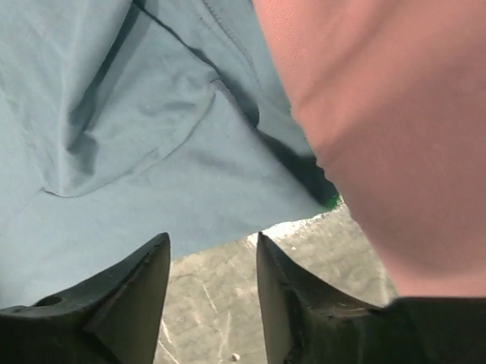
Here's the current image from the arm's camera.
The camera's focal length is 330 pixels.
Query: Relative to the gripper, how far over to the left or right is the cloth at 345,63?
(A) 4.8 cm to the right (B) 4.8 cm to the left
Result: A
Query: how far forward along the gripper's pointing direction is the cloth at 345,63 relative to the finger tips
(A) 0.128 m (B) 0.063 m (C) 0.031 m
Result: C
